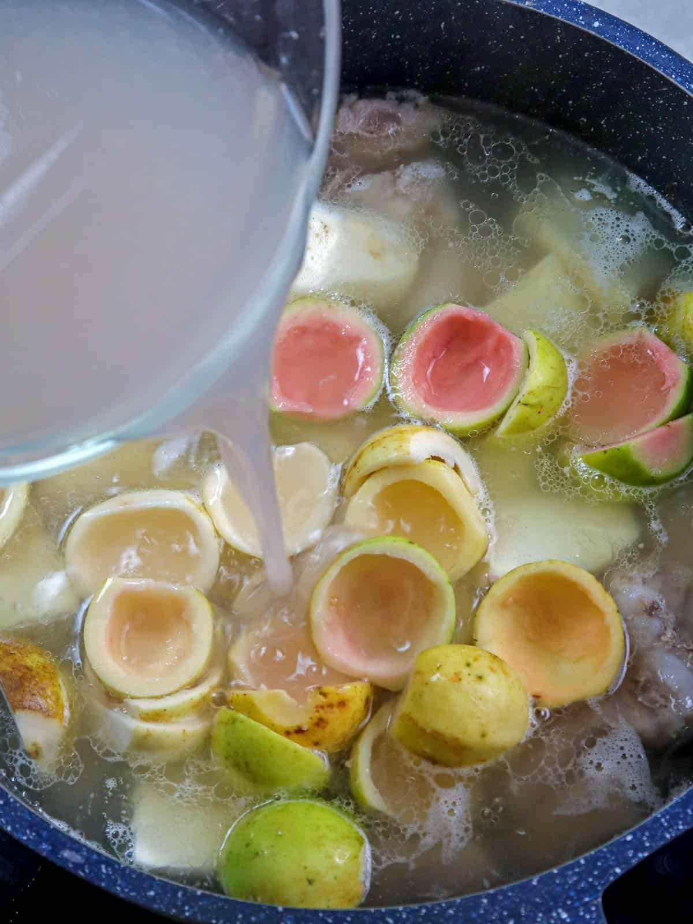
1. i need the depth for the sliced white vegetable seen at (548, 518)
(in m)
0.490 m
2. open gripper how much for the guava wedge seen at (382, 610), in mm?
49 mm
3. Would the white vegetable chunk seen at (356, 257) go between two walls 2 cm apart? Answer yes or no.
no
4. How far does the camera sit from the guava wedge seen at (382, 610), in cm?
47.3 cm
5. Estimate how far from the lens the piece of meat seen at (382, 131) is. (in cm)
56.0 cm
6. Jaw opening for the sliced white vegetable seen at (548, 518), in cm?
3.7 cm
